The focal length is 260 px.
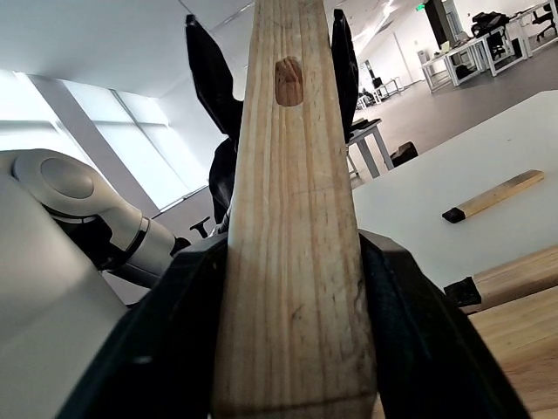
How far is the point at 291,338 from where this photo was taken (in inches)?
2.74

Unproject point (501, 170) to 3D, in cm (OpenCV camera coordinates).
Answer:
(35.0, -8.4, 42.8)

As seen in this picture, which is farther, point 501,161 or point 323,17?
point 501,161

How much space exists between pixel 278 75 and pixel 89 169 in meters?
0.256

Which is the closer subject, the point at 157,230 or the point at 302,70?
the point at 302,70

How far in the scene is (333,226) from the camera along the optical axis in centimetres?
8.4

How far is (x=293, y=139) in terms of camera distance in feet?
0.335

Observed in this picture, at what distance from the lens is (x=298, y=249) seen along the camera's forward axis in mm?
81

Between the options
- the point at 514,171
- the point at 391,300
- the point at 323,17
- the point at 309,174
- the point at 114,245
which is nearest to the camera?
the point at 391,300

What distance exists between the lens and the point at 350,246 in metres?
0.080

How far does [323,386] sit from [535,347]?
0.205 m

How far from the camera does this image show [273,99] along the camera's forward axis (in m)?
0.112

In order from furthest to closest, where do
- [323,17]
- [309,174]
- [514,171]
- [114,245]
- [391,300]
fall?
1. [514,171]
2. [114,245]
3. [323,17]
4. [309,174]
5. [391,300]

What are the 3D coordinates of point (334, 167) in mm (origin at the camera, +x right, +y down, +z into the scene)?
(18, -20, 95)

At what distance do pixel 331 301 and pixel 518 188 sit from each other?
42.5cm

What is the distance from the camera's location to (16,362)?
0.148 m

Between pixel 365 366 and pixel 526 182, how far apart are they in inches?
17.07

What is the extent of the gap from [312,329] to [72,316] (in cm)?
19.8

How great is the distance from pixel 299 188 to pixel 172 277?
0.050 meters

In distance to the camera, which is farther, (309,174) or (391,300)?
(309,174)

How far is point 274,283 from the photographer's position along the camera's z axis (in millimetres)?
77

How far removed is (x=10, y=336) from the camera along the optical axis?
15.4cm

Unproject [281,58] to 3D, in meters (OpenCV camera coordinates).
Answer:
(-0.002, -0.075, 0.121)
